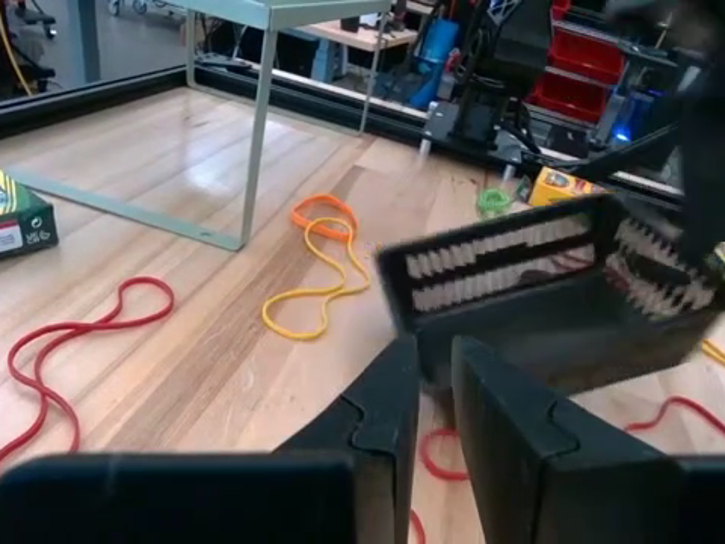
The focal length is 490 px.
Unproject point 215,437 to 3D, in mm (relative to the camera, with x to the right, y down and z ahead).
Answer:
(-63, 71, 213)

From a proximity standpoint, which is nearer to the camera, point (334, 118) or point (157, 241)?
point (157, 241)

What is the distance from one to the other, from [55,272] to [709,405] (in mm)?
404

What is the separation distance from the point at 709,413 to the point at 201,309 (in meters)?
0.31

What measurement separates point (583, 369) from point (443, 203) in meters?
0.29

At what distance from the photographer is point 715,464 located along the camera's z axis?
33mm

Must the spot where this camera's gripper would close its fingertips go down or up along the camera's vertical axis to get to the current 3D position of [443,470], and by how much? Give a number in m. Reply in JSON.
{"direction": "down", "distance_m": 0.071}

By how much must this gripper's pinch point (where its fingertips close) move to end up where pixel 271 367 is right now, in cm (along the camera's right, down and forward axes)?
(-6.3, 2.9, 14.5)

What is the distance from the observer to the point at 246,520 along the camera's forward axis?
0.04 m

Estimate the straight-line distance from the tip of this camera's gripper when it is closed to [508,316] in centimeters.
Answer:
18.7

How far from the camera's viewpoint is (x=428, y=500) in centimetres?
20.6

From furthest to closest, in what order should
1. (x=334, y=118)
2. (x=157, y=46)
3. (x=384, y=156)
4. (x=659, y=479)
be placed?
(x=157, y=46) > (x=334, y=118) > (x=384, y=156) > (x=659, y=479)

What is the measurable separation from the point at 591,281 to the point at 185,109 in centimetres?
46.5

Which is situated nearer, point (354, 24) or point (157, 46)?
point (354, 24)

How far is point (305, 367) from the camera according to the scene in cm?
25.8

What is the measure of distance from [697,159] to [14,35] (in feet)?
10.68

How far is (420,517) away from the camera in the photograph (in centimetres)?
19.9

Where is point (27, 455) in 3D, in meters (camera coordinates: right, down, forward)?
(-0.126, 0.070, 0.191)

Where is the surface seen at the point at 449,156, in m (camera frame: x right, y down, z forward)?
(0.109, -0.143, 0.603)

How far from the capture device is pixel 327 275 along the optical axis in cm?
33.5

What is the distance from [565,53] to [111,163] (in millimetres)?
3776

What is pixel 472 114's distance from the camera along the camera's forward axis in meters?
0.58

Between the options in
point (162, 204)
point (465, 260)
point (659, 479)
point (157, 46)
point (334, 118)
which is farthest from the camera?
point (157, 46)

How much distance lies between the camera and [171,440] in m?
0.21

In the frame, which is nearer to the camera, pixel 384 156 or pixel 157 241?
pixel 157 241

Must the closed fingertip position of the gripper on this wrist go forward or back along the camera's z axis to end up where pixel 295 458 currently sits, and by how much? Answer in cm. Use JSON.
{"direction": "back", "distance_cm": 7.3}

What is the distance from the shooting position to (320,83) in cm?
69.3
